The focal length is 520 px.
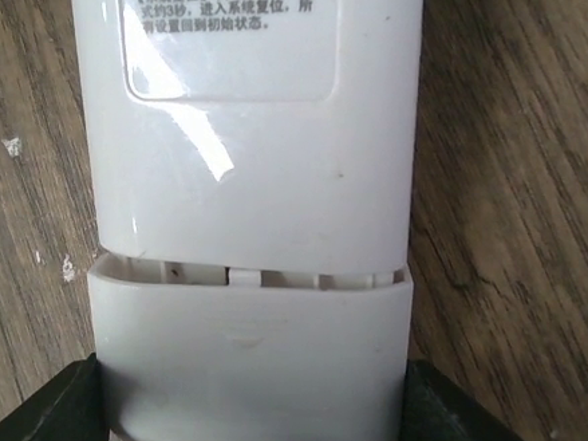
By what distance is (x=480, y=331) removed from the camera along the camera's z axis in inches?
4.04

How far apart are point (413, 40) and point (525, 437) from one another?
77 mm

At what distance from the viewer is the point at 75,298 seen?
0.12 metres

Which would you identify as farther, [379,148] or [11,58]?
[11,58]

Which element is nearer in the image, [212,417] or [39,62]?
[212,417]

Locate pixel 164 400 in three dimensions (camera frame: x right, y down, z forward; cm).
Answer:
(-2.2, 3.0, 8.7)

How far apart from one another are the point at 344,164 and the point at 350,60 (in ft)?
0.05

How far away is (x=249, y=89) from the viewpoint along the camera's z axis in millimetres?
74

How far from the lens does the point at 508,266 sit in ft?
0.33

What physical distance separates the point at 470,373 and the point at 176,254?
6.1 centimetres

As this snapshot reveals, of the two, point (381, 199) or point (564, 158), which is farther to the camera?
point (564, 158)

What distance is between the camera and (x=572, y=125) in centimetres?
10.0

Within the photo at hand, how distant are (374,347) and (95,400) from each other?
44mm

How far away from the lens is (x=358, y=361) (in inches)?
3.31

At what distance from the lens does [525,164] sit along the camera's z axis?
0.332 ft

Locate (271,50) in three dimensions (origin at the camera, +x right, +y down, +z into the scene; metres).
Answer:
(-0.003, -0.024, 0.072)

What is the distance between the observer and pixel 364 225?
79mm

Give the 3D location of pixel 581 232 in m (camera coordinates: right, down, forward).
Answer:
(0.053, 0.002, 0.100)

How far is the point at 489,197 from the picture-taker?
102 millimetres
